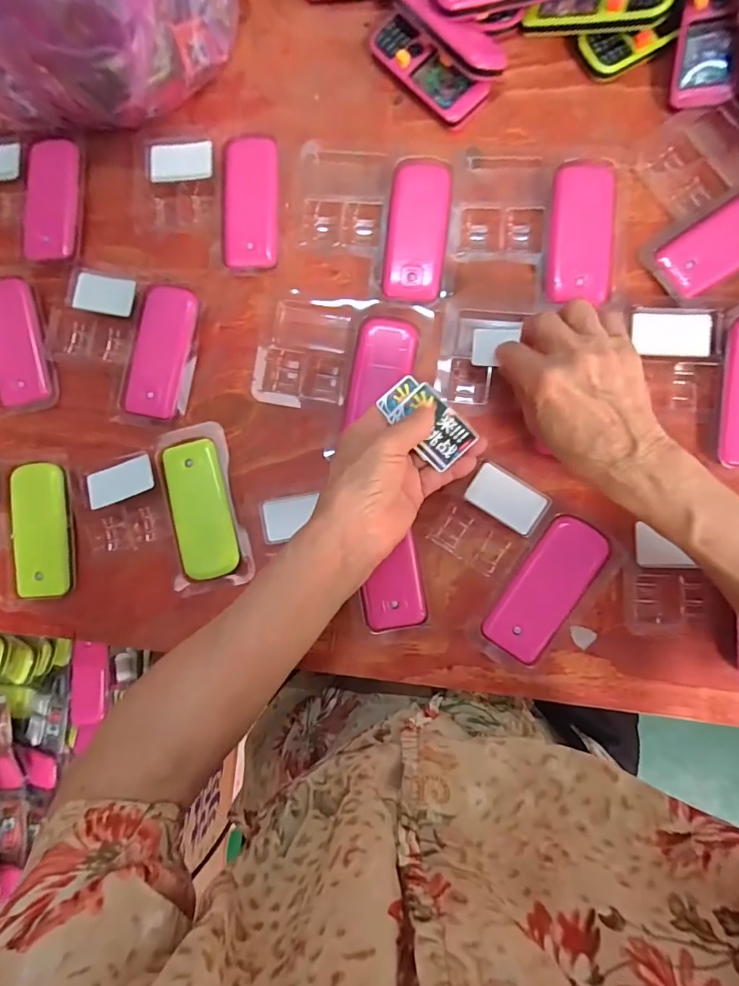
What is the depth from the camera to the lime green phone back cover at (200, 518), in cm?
36.3
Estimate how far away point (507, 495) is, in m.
0.340
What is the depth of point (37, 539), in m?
0.366
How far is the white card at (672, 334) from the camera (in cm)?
34.7
